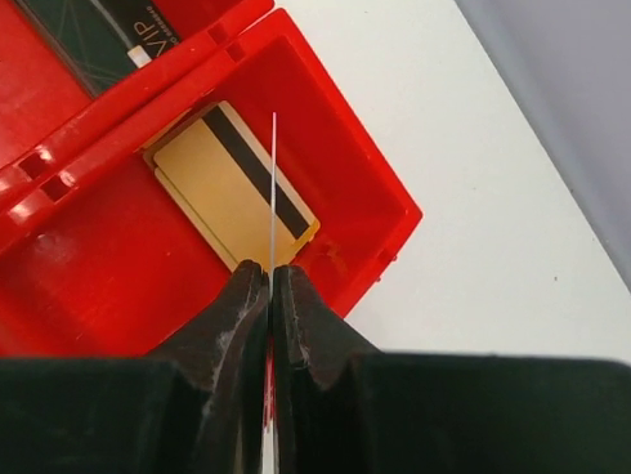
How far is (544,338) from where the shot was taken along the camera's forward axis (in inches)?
16.80

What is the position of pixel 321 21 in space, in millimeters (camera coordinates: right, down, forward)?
(4, -142, 326)

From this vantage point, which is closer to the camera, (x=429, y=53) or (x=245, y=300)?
(x=245, y=300)

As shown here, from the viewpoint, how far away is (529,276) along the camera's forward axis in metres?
0.423

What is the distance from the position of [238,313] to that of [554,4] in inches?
16.01

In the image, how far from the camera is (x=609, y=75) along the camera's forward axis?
0.408 meters

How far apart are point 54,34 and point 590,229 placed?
0.462 metres

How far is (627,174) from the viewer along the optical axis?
1.505 ft

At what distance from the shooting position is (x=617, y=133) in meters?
0.438

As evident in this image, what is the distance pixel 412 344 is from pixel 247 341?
0.276 m

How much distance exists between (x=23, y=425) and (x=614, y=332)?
1.795ft

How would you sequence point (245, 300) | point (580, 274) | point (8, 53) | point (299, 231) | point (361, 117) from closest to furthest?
1. point (245, 300)
2. point (8, 53)
3. point (299, 231)
4. point (361, 117)
5. point (580, 274)

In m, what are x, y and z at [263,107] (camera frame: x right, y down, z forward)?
(-0.026, -0.065, 0.251)

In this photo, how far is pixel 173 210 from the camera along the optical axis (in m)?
0.252

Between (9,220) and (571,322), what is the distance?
0.439 m

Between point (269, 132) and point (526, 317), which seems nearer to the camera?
point (269, 132)

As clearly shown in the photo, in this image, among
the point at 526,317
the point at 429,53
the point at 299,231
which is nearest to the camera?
the point at 299,231

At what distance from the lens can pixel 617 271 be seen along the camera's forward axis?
50.9cm

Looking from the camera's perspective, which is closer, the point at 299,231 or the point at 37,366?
the point at 37,366

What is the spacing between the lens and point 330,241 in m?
0.271

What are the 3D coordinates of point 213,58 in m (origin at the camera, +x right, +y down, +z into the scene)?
(-0.040, -0.069, 0.191)

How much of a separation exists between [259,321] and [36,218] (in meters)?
0.098

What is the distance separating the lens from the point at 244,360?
0.254 feet
